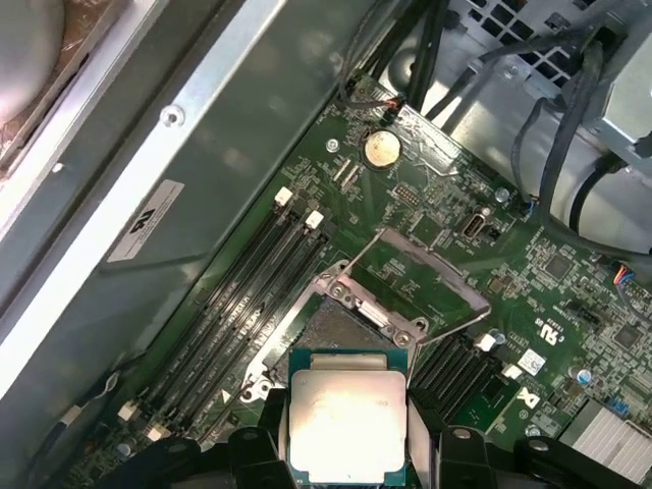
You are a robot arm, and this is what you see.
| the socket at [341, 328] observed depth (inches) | 9.2 |
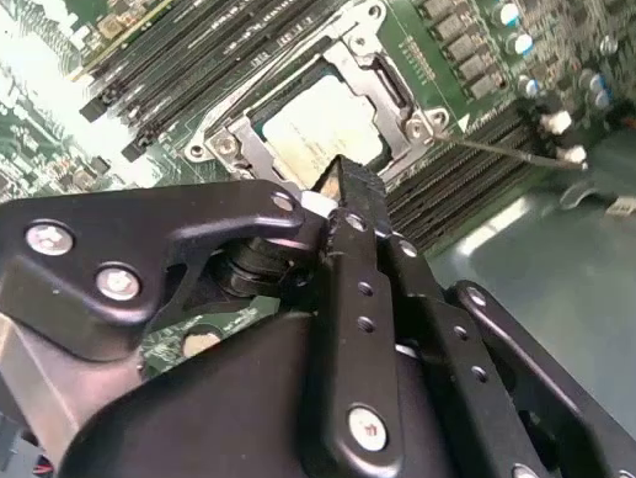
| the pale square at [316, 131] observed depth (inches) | 8.2 |
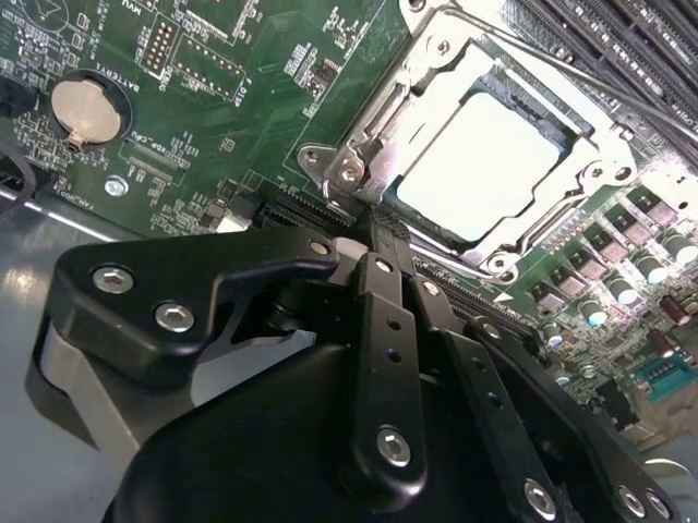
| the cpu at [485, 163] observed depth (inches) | 5.6 |
